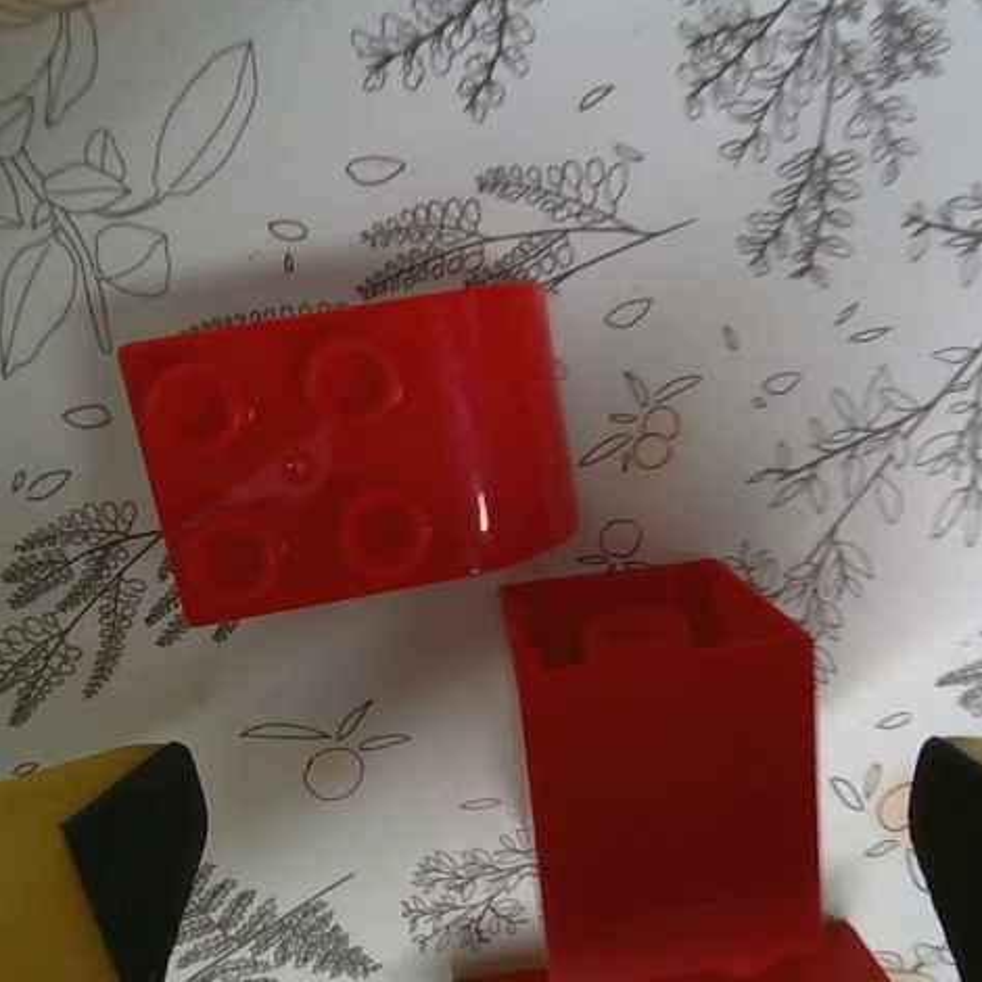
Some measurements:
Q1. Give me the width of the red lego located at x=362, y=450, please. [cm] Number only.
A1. 3.1

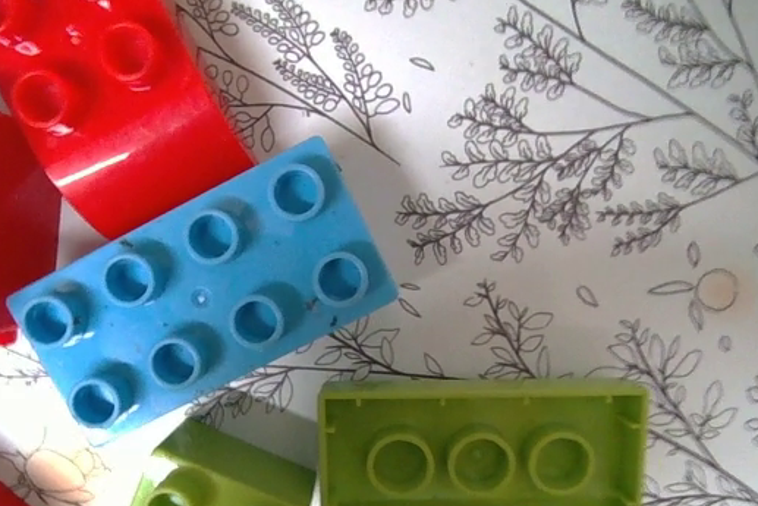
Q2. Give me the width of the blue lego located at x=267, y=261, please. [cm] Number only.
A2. 3.1

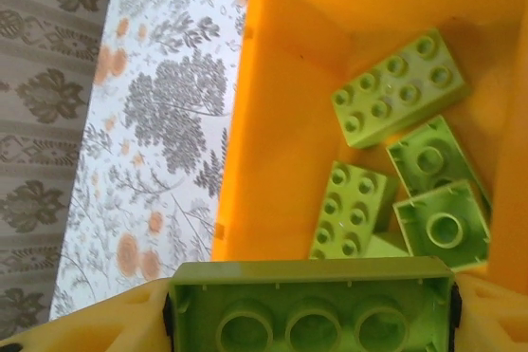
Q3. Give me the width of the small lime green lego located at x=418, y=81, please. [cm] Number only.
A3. 3.5

